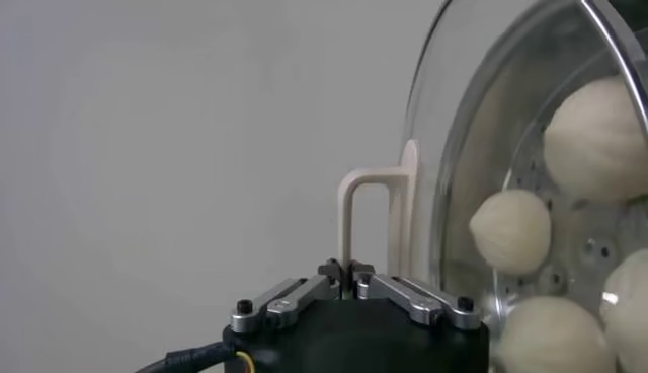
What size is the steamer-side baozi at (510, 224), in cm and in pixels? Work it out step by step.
Physical span ≈ 7.2 cm
Edges: (499, 193), (527, 272)
Apparent span = √((527 - 499)² + (272 - 193)²) = 84 px
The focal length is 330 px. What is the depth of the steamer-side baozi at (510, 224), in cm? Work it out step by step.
Depth = focal length · physical span / apparent span = 330 · 7.2 / 84 = 28.3 cm
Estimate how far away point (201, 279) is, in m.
0.57
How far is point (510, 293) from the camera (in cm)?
32.2
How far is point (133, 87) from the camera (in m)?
0.53
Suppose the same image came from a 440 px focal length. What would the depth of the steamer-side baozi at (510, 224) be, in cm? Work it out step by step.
Depth = focal length · physical span / apparent span = 440 · 7.2 / 84 = 37.7 cm
